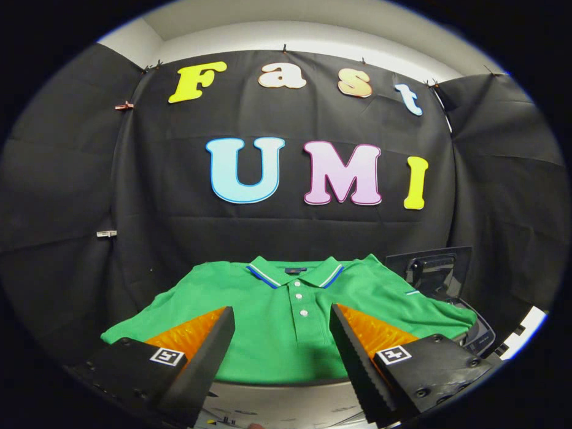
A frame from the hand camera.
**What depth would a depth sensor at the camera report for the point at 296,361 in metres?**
0.129

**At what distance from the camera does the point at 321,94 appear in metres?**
0.808

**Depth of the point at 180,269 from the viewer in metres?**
0.814

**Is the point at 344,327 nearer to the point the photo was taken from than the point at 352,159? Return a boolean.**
True

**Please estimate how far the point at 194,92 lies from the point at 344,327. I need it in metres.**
1.069

